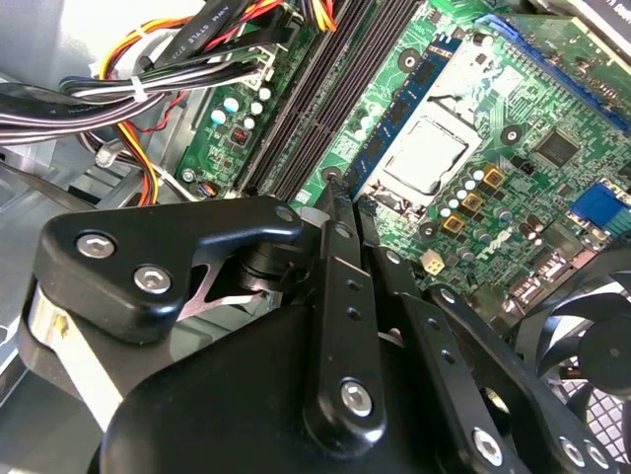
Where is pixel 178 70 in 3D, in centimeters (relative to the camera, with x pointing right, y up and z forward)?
(-5.1, 6.2, 14.6)

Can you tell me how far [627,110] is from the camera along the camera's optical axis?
0.584 ft

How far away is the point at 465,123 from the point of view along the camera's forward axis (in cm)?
21.4

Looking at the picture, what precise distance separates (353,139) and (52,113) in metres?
0.143

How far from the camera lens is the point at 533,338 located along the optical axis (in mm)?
220

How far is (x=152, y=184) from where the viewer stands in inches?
8.29

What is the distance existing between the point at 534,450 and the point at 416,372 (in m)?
0.029

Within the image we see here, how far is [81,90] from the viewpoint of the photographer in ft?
0.464

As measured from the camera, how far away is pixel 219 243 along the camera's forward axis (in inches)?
3.60

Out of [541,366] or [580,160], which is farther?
[580,160]

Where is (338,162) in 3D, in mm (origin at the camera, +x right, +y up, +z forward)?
(15, 42, 230)

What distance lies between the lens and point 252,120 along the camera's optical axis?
205 mm

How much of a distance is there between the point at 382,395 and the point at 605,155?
24.1cm

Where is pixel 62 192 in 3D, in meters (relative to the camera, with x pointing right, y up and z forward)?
(-0.103, 0.018, 0.159)

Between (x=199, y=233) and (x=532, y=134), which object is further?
(x=532, y=134)

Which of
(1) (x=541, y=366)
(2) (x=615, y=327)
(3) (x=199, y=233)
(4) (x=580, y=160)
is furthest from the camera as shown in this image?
(4) (x=580, y=160)

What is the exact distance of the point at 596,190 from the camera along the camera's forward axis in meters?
0.235

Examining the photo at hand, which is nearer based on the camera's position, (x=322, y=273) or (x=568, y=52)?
(x=322, y=273)

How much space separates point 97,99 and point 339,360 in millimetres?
134

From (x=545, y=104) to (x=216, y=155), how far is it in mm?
186

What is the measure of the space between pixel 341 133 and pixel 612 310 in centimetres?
16.6

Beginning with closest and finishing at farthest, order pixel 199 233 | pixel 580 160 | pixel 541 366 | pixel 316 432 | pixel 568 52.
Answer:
pixel 316 432, pixel 199 233, pixel 568 52, pixel 541 366, pixel 580 160

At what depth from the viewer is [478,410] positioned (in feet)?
0.235
